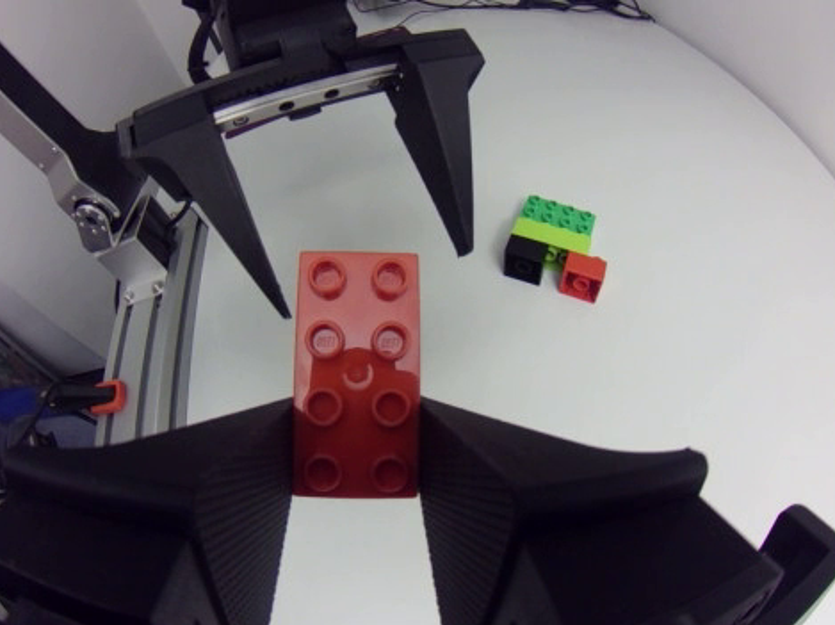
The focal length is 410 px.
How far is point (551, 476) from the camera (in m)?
0.042
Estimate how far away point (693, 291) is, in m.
0.254
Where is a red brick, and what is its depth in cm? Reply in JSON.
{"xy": [362, 348], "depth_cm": 9.8}
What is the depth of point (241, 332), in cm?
35.3
